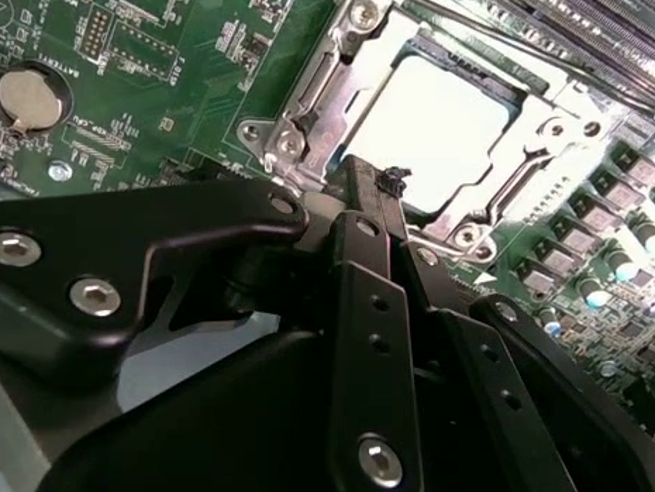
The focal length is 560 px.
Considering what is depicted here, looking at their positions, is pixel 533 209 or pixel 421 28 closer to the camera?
pixel 421 28

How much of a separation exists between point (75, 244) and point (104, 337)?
1.7 cm

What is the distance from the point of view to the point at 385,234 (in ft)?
0.399

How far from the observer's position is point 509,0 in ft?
0.499

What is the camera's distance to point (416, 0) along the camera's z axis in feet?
0.469

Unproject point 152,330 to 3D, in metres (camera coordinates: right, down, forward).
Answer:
(-0.029, 0.014, 0.093)

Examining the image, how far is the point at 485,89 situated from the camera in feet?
0.542

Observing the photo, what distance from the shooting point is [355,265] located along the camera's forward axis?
10.0 cm

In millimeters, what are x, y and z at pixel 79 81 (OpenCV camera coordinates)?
(-79, -52, 173)

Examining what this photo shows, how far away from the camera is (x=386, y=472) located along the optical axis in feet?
0.207

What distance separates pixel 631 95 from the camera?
0.170 meters

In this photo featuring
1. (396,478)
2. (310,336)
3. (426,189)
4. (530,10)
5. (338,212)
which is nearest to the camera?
(396,478)

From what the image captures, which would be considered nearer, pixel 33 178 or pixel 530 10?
pixel 530 10

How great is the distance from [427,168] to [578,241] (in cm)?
6.2

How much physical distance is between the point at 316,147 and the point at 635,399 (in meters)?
0.177

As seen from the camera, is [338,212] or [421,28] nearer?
[338,212]

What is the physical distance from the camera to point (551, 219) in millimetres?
197

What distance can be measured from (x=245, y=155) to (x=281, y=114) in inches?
0.84

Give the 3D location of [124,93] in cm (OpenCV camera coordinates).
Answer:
(-6.5, -4.9, 17.5)

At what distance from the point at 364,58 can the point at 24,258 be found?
0.117 meters

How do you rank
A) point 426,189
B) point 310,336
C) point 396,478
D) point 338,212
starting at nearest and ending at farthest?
point 396,478 → point 310,336 → point 338,212 → point 426,189

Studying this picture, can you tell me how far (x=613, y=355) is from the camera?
0.769 feet

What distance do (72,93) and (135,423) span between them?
0.145 m
